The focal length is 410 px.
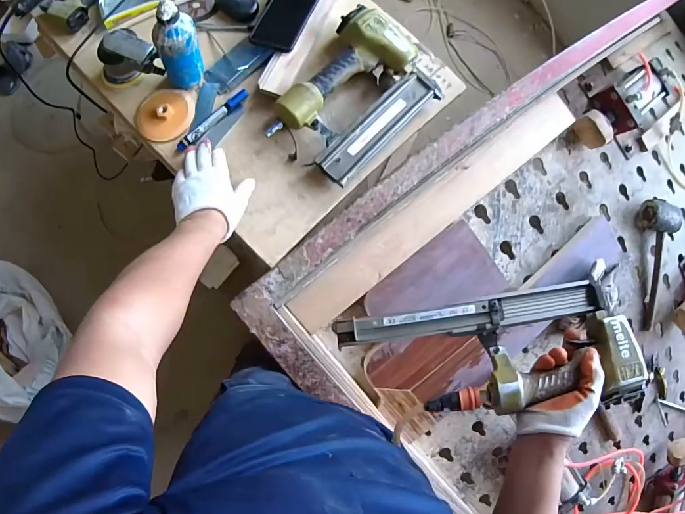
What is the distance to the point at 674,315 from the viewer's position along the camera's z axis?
2.478 feet

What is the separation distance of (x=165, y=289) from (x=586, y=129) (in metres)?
0.847

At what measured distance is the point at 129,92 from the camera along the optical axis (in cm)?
58.5

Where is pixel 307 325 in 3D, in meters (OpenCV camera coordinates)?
(-0.058, 0.113, 0.661)

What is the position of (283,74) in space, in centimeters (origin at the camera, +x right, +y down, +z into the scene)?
(-9.4, -29.6, 60.3)

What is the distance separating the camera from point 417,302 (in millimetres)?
708

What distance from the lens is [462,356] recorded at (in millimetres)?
714

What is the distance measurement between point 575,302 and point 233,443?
429mm

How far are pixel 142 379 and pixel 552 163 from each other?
0.835 m

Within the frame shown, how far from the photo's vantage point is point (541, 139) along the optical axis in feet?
2.275

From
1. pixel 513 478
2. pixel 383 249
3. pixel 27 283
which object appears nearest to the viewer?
pixel 513 478

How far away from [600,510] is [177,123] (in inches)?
52.11

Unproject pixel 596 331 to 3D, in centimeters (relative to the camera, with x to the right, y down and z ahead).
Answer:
(30.4, 8.1, 41.0)

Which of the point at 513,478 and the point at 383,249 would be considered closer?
the point at 513,478

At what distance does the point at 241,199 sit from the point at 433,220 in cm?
31.6

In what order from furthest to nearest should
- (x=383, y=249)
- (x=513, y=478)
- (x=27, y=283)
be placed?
(x=27, y=283)
(x=383, y=249)
(x=513, y=478)

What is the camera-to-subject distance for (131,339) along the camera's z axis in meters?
0.296

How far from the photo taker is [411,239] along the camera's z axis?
2.206 feet

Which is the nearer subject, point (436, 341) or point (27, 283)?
point (436, 341)

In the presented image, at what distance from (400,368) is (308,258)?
26.9cm

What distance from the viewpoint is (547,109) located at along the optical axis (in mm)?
697

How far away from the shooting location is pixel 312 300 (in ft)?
2.152
